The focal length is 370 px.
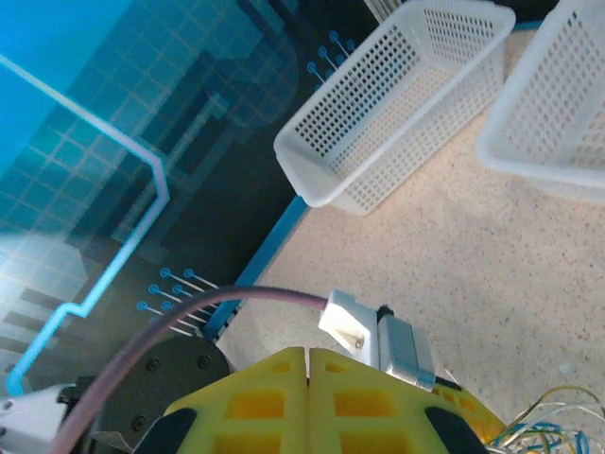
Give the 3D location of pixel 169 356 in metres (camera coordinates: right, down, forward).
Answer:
(-0.068, 0.063, 0.186)

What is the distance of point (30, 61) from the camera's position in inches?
19.09

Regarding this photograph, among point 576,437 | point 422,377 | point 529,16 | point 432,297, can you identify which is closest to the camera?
point 422,377

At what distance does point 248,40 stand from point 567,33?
45.1 centimetres

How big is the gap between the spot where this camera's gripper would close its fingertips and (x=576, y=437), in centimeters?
32.2

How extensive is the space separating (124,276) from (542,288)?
0.611 metres

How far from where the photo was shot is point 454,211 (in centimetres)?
48.0

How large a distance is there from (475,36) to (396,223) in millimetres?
283

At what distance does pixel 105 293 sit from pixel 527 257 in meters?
0.629

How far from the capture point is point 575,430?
0.297m

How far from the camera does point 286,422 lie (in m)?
0.061

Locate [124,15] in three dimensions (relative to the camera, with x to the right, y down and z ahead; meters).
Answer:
(-0.255, -0.306, 0.520)

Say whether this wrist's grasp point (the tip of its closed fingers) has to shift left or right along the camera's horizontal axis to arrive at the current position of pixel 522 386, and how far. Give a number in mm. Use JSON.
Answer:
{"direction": "right", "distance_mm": 200}

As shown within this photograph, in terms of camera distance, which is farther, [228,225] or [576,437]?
[228,225]

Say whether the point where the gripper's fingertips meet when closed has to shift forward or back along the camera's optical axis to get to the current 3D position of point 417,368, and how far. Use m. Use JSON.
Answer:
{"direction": "forward", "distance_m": 0.078}

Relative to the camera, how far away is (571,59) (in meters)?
0.397

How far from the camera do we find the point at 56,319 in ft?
1.972

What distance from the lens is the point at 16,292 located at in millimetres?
561

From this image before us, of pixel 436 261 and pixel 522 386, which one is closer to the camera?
pixel 522 386

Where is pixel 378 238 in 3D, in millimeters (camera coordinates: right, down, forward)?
(109, 12, 542)

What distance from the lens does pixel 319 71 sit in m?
0.699

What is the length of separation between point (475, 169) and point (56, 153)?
0.589 meters

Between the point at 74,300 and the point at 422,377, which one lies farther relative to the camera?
the point at 74,300

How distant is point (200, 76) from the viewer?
597 mm

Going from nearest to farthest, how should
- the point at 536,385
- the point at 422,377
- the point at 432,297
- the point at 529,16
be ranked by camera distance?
the point at 422,377, the point at 536,385, the point at 432,297, the point at 529,16

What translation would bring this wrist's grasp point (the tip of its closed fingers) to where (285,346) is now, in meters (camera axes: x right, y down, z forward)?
(-0.028, 0.140, 0.464)

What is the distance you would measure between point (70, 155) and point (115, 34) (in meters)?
0.186
